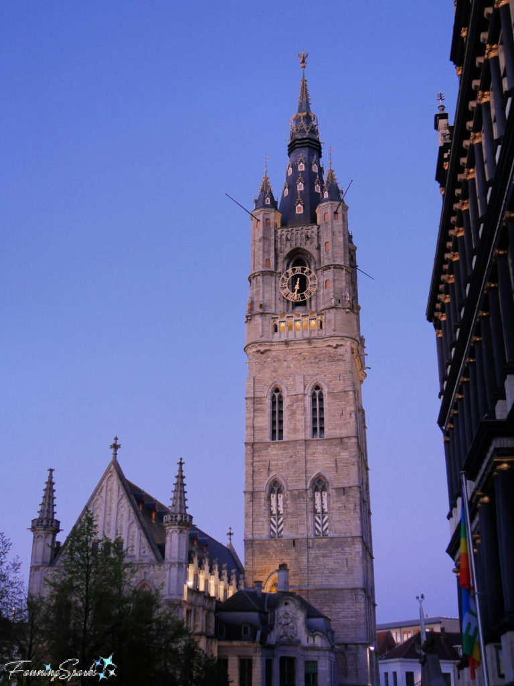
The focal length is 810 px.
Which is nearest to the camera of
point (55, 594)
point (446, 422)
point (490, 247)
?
point (490, 247)

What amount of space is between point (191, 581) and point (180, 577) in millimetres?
2320

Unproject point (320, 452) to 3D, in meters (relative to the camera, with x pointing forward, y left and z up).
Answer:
(61.59, -4.86, -8.33)

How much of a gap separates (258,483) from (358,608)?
1173cm

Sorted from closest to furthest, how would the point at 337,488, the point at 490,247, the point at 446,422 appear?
the point at 490,247 → the point at 446,422 → the point at 337,488

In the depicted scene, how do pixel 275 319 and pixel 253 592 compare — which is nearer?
pixel 253 592

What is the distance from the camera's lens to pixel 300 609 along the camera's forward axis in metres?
51.3

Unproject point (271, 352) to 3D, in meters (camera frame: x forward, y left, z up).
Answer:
(65.50, -1.16, -0.79)

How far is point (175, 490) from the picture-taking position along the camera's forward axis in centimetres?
4756

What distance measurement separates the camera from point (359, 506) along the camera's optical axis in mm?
59125

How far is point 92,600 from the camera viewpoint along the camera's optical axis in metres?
34.5

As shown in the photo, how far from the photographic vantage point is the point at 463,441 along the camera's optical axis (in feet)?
92.9

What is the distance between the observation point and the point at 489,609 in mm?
20812

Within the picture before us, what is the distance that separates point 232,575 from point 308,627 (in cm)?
929

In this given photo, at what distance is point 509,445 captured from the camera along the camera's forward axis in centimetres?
1830

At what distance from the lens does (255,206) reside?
238 ft

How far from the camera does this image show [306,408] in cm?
6306

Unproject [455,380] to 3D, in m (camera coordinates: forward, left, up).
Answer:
(29.20, -7.16, -1.36)

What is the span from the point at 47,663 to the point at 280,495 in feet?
91.8

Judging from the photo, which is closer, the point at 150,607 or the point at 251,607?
the point at 150,607

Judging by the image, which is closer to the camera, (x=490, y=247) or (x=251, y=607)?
(x=490, y=247)

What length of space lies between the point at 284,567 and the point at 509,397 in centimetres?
4115

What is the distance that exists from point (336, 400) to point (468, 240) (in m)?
37.1
